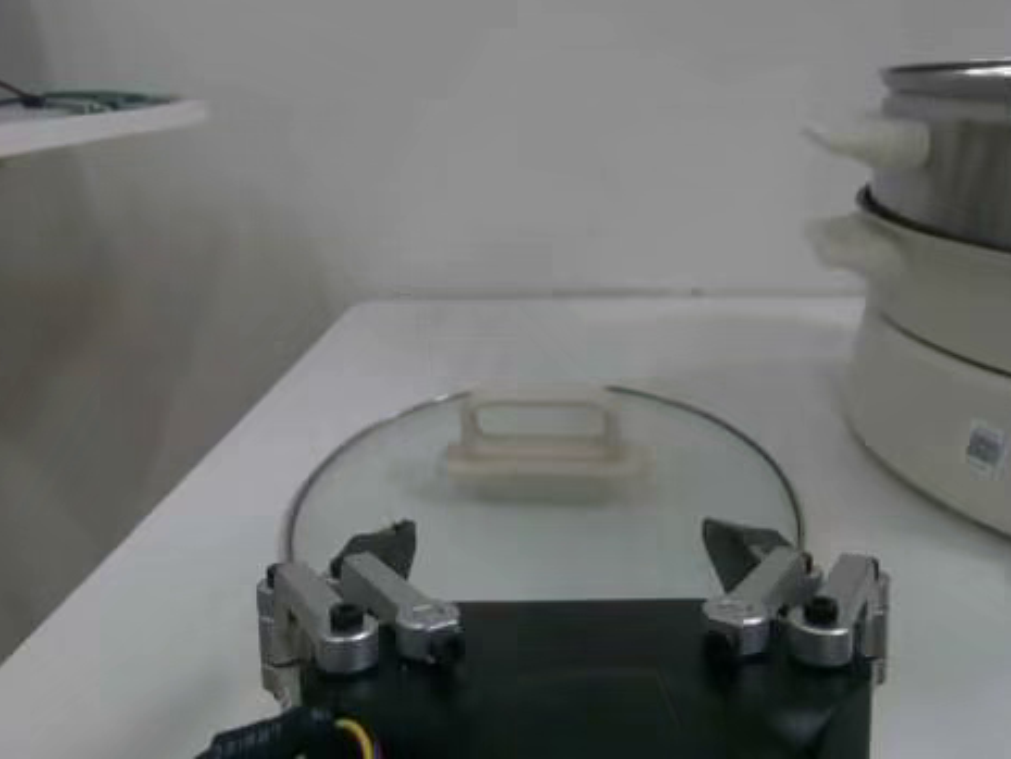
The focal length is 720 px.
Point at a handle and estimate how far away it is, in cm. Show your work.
Pixel: (888, 142)
Endpoints: (814, 142), (929, 142)
Size in pixels = 929 − 814 = 115 px
True size ≈ 5.5 cm
Depth = focal length × true size ÷ size in pixels = 720 × 5.5 ÷ 115 = 34.4 cm
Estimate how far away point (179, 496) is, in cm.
43.8
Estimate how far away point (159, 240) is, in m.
0.78
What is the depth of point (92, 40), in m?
0.71
